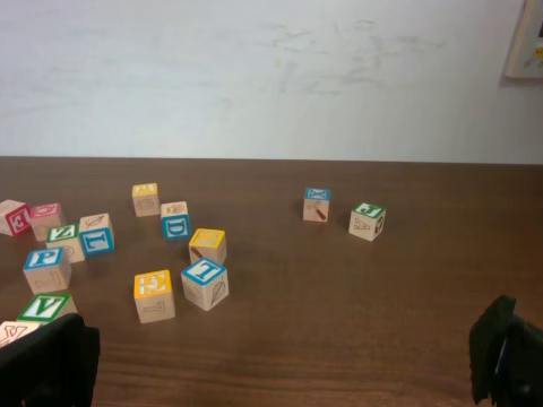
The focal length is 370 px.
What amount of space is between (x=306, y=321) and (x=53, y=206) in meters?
0.320

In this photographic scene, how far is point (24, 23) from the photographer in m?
0.531

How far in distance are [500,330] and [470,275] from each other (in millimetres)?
330

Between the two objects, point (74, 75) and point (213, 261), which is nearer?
point (213, 261)

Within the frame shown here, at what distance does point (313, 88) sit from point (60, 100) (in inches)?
16.09

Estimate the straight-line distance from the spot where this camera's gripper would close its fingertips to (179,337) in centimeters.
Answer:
23.4

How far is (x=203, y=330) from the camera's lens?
0.310 meters

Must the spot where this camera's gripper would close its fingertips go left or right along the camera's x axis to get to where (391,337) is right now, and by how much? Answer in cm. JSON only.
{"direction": "right", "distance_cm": 10.1}

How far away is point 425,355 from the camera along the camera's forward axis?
290 mm

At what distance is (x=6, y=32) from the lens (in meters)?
0.538

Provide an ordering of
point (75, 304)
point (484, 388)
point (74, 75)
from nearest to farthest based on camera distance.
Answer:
point (484, 388), point (75, 304), point (74, 75)

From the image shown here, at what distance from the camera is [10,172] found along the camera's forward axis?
1.921ft

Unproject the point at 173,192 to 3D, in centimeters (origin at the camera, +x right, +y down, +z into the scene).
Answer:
(-14.1, -1.5, 52.5)

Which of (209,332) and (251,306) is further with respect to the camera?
(251,306)

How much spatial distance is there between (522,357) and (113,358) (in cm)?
28.6

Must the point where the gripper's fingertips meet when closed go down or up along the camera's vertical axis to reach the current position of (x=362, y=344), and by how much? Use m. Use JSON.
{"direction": "down", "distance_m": 0.080}

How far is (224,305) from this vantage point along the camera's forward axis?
1.099ft

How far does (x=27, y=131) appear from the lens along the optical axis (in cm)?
61.6

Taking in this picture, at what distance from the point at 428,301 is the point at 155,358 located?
0.245 metres

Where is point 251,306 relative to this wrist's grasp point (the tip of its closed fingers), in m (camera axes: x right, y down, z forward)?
(-0.017, 0.060, 0.239)

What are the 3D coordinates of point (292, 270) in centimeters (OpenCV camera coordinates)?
(2.1, 6.9, 37.9)

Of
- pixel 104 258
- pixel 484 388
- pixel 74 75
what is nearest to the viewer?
pixel 484 388

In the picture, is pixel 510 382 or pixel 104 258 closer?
pixel 510 382

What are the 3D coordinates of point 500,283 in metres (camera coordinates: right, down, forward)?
(0.226, 0.079, 0.362)

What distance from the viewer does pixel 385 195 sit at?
52.1cm

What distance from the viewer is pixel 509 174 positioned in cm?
58.5

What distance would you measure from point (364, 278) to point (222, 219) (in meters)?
0.189
